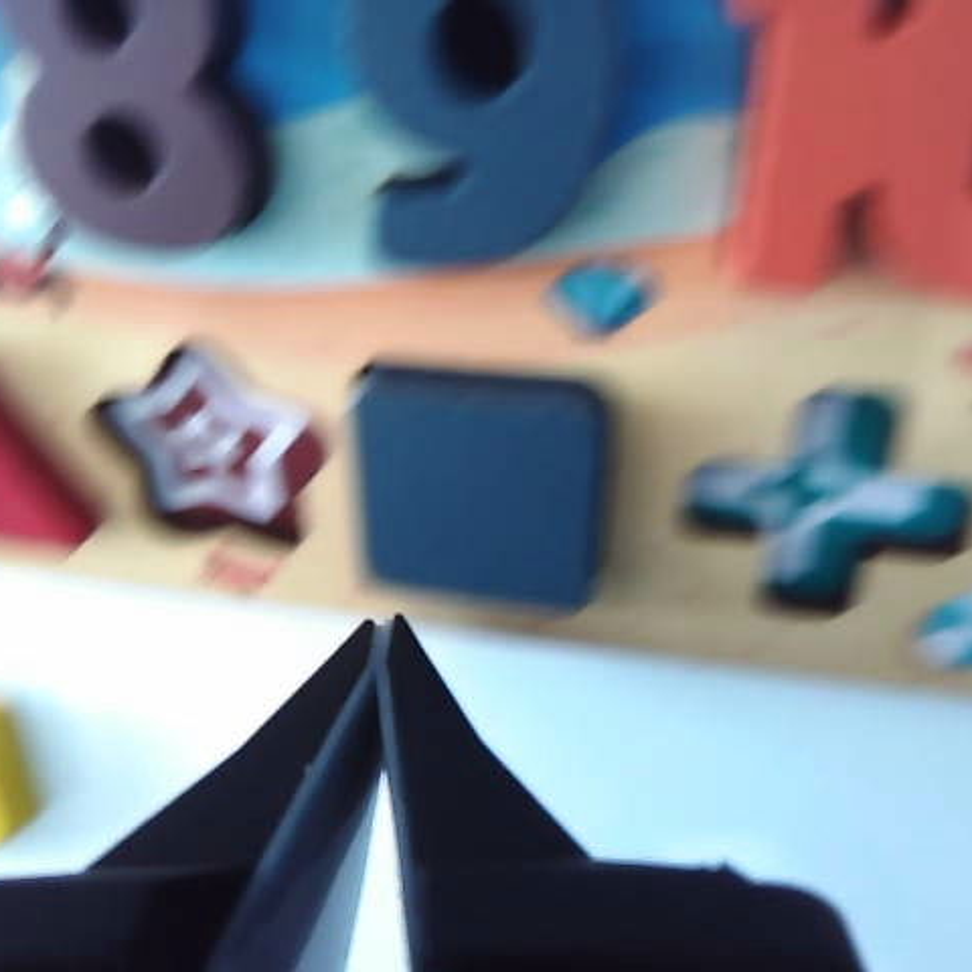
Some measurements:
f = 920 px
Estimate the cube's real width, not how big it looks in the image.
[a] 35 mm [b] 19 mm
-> [a]
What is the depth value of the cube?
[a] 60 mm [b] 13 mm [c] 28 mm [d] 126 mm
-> [d]
